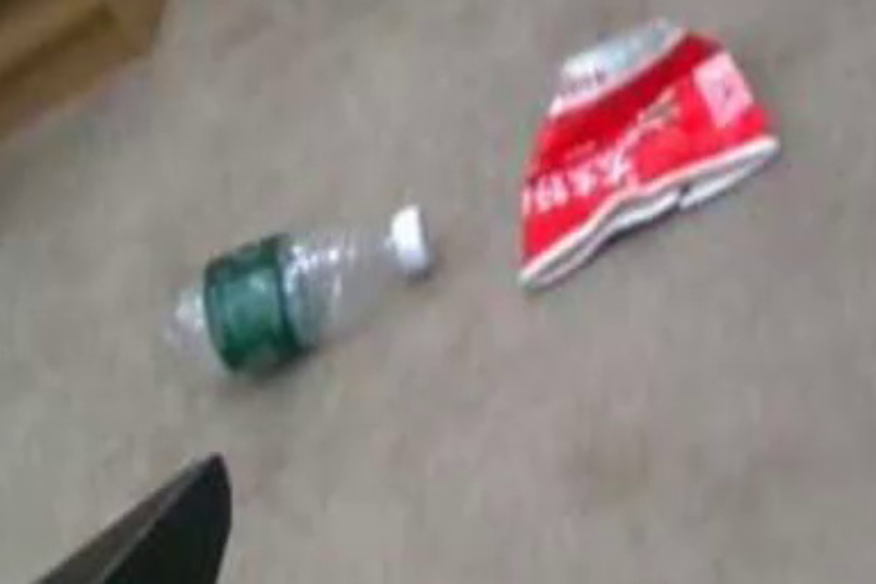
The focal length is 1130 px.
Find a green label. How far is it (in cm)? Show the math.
Location: (245, 293)
Endpoints: (205, 314), (287, 302)
Span in the image = √((287 − 205)² + (314 − 302)²) = 83 px
Actual span ≈ 5.2 cm
Distance = focal length × actual span / span in the image = 1130 × 5.2 / 83 = 70.8 cm
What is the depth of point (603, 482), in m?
0.58
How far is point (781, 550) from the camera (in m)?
0.51
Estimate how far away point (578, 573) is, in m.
0.55
